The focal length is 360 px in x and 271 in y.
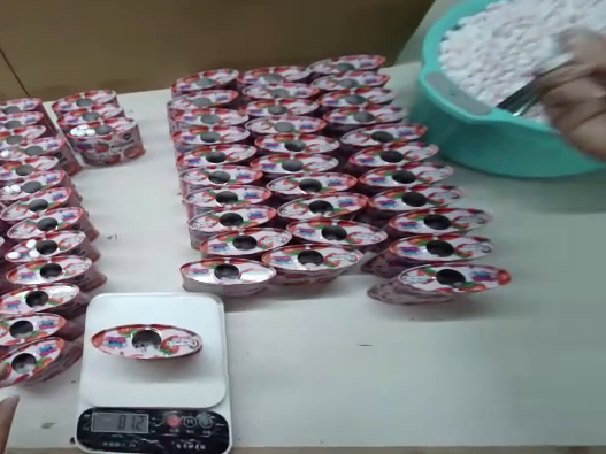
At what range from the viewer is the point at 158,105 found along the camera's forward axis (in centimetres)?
55.2

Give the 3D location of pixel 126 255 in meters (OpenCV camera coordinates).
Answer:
(-0.201, 0.039, 0.392)

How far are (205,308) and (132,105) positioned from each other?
43.9cm

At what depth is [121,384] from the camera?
11.03 inches

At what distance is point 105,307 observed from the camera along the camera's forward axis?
0.31 metres

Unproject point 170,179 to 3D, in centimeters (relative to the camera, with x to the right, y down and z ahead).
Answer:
(-16.9, -8.8, 46.8)

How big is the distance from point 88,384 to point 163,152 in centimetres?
40.3

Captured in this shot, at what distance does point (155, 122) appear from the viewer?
0.53m

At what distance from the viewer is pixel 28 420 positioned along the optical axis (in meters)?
0.26

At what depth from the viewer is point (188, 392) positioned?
0.978 ft

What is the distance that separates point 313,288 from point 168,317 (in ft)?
0.54

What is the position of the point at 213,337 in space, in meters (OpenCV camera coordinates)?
(-0.079, 0.138, 0.328)

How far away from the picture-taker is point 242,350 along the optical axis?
14.22 inches

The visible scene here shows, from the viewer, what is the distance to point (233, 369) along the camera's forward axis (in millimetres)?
350

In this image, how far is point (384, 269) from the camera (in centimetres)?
43.4
